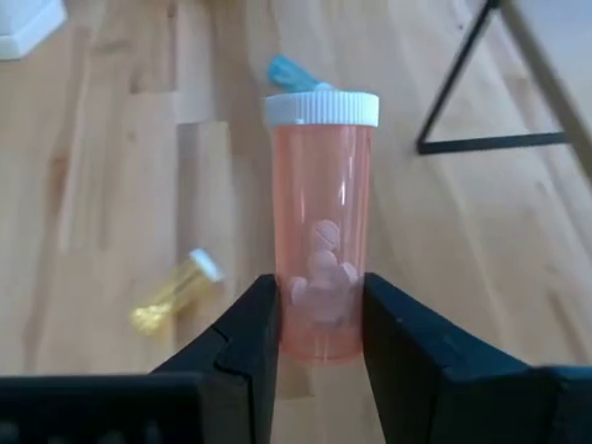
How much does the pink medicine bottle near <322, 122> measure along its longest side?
Approximately 6.3 cm.

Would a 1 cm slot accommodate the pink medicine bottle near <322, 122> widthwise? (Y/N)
N.

